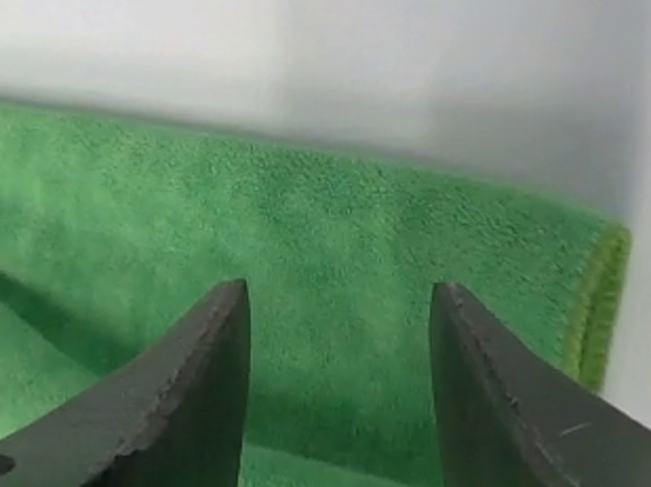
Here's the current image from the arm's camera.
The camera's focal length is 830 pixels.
- does the towel at [180, 239] exceed 10 centimeters in distance from the camera
- yes
- which of point [388, 369] and point [226, 447] does the camera see from farther away
- point [388, 369]
- Next, the distance between the towel at [180, 239] and point [557, 106]. A rough figure will do.
- 11 centimeters
- Looking at this photo, what's the depth of point [180, 68]? A rough figure will do.
- 27 centimeters
- Can you tell how far point [622, 161] is from the camera? A rough figure will do.
- 21 centimeters
- Report the point-to-point distance between point [388, 369] and point [180, 68]. A rough figure will do.
- 13 centimeters
- Is point [418, 407] less than 40 centimeters from the camera?
- yes
